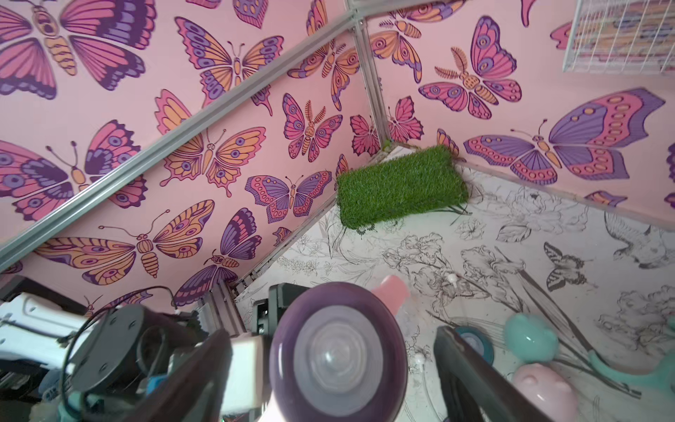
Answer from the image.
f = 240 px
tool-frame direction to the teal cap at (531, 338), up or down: Down
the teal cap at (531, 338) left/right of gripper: Right
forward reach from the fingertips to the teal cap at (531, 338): 17.6 centimetres
